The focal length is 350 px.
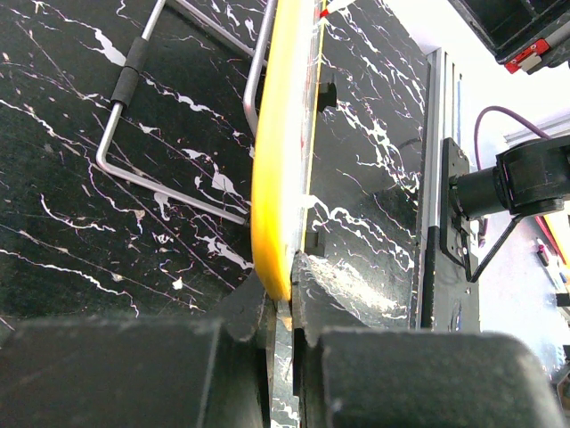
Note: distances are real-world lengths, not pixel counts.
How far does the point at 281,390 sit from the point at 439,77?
573 mm

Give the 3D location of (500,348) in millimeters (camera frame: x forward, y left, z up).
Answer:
(33, -21, -13)

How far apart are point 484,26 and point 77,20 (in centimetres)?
24.1

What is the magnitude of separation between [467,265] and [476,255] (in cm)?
4.3

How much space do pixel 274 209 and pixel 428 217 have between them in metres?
0.43

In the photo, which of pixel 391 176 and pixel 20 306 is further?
pixel 391 176

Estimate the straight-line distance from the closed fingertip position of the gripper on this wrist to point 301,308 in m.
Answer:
0.06

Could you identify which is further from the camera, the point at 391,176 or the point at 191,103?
the point at 391,176

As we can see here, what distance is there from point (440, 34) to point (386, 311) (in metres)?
0.53

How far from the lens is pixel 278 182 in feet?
0.24

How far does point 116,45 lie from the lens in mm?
225

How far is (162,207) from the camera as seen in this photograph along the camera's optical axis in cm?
22.2

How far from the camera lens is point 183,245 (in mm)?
225

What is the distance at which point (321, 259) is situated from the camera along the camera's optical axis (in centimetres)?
30.5

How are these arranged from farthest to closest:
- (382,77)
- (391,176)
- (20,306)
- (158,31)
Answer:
1. (382,77)
2. (391,176)
3. (158,31)
4. (20,306)

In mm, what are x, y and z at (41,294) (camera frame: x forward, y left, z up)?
(171, 122, -39)

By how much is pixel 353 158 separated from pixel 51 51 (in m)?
0.27

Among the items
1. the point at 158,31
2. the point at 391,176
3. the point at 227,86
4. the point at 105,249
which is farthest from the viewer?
the point at 391,176

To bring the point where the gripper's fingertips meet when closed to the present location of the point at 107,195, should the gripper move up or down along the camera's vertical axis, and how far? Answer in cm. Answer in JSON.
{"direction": "up", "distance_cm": 3.2}

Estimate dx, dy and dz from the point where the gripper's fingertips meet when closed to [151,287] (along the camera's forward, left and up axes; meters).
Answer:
(0.057, 0.078, -0.023)

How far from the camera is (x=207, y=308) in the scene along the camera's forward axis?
0.23m

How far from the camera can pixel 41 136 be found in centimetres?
18.6

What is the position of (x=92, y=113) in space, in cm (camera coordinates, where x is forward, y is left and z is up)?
(20.6, 11.6, 6.2)

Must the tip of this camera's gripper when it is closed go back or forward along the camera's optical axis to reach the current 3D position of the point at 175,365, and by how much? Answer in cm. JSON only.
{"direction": "back", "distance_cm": 11.5}

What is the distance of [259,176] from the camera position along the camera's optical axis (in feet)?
0.25

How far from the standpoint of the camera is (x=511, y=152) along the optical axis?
426mm

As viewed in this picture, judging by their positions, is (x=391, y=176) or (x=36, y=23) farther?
(x=391, y=176)
